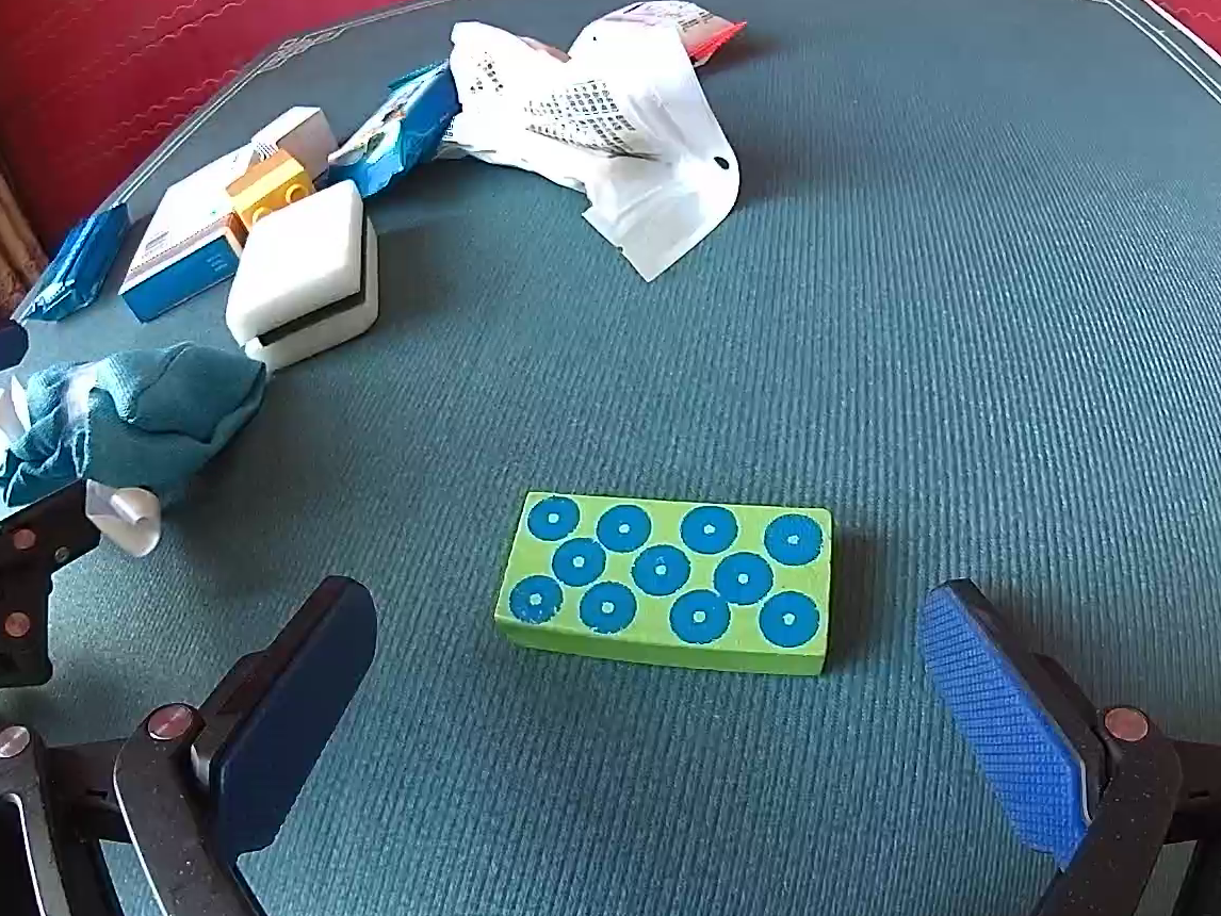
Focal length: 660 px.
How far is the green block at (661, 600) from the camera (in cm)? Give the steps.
Actual size: about 3.1 cm
Edges: (658, 664), (668, 500)
Apparent size = sqrt((668 - 658)^2 + (664 - 500)^2) = 164 px
Depth = focal length * actual size / apparent size = 660 * 3.1 / 164 = 12.5 cm
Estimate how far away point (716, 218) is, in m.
0.20
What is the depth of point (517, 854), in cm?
9.8
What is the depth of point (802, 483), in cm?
14.1
